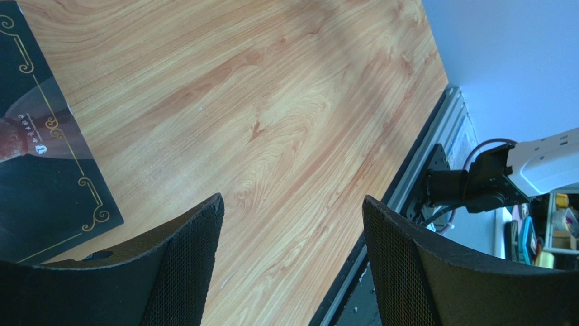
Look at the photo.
- distance camera point <15, 155>
Reply in plain English.
- The camera is 6.6 inches from point <15, 155>.
- Please tell me whether point <482, 28> or point <558, 162> is farther from the camera. Reply in plain English.
- Point <482, 28> is farther.
- How far is point <366, 266> away from point <558, 162>? Reply in plain English.
- It comes to 10.8 inches.
- Which is closer to the camera if you compare point <137, 82> and point <367, 262>? Reply in plain English.
- Point <137, 82> sits closer.
- Checking: how far is point <263, 33> from my camera right now? Reply in plain English.
- Maybe 12.1 inches.
- Say how far point <15, 155> is from point <263, 33>. Reply in plain English.
- Best guess: 9.1 inches.
- Give the depth of point <366, 266> relative to the camera. Reply in plain English.
- Roughly 15.8 inches from the viewpoint.
